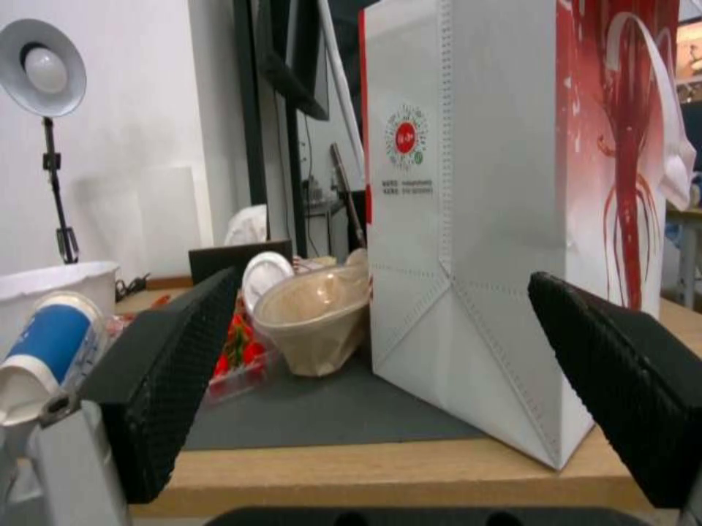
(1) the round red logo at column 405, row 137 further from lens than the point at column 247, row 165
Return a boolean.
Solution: False
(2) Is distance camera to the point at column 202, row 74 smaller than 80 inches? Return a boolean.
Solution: True
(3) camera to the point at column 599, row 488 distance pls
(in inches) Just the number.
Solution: 9
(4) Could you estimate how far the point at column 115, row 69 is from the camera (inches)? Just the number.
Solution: 35
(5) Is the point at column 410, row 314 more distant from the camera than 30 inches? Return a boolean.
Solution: False
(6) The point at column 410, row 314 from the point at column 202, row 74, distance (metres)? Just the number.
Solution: 0.81
